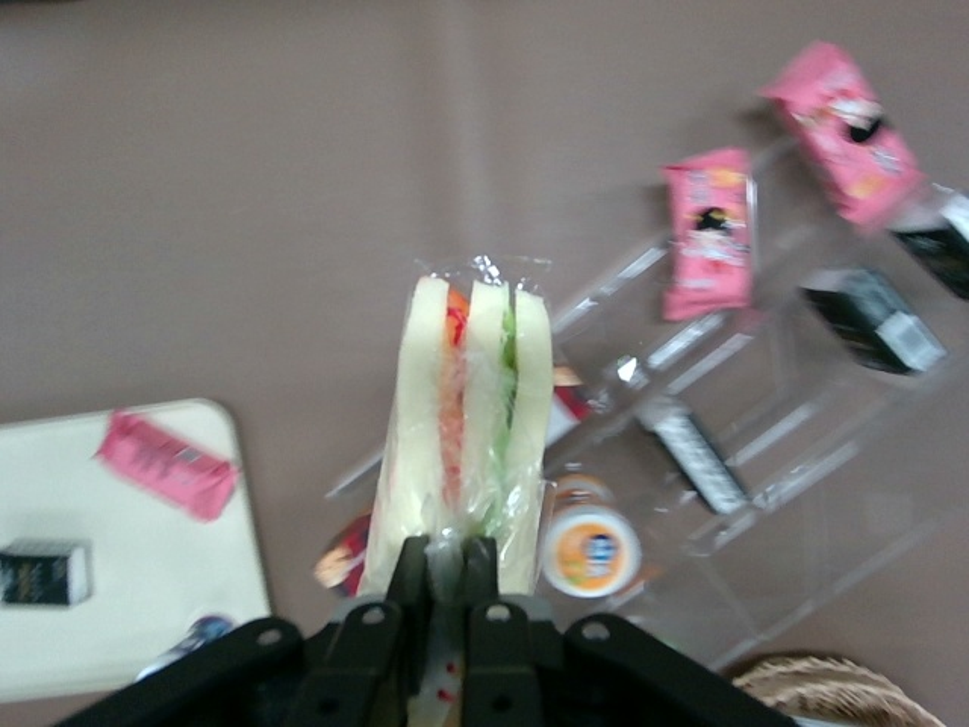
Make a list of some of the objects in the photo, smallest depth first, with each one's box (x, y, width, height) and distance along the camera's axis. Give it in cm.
- round container: [542, 476, 100, 122]; 35.4 cm
- black box: [801, 267, 144, 107]; 35.7 cm
- black box: [637, 397, 112, 118]; 37.0 cm
- pink snack package: [760, 42, 165, 190]; 42.1 cm
- pink snack package: [663, 147, 89, 174]; 42.6 cm
- red snack package: [313, 512, 58, 85]; 42.8 cm
- woven basket: [733, 656, 212, 71]; 48.5 cm
- clear plastic tray: [537, 141, 432, 527]; 50.8 cm
- pink snack package: [95, 412, 144, 109]; 50.9 cm
- black box: [0, 539, 91, 67]; 53.5 cm
- white tray: [0, 400, 270, 301]; 56.0 cm

